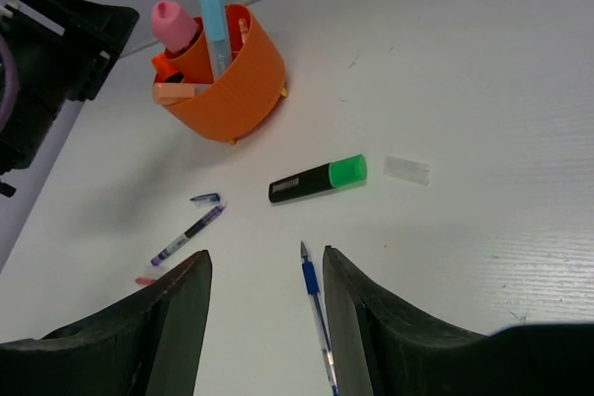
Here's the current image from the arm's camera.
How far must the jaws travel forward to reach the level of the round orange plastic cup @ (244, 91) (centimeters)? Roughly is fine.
about 29 centimeters

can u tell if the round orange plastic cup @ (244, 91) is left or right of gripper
left

